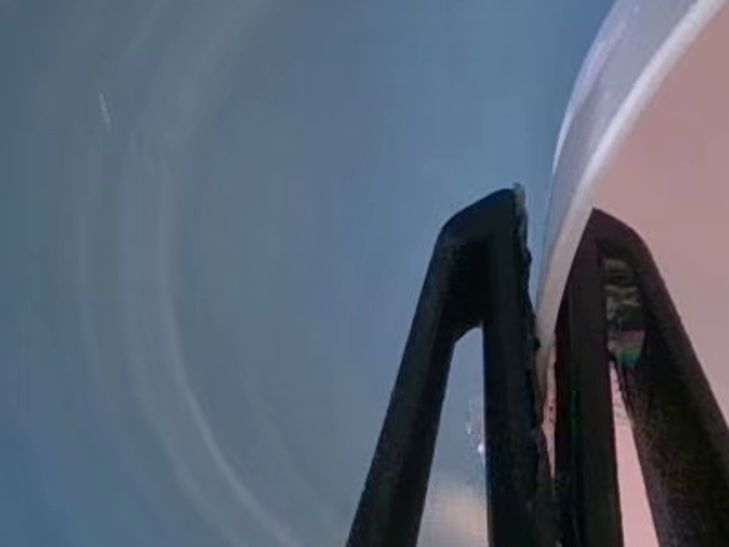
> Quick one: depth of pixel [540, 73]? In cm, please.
Roughly 16.0 cm from the viewpoint.
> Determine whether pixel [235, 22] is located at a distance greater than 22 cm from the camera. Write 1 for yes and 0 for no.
0
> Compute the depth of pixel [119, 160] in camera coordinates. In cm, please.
The depth is 16.0 cm.
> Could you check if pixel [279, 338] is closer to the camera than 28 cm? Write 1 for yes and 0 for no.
1
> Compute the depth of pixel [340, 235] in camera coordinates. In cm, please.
17.0 cm.
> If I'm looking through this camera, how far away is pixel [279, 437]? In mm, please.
Approximately 183 mm.
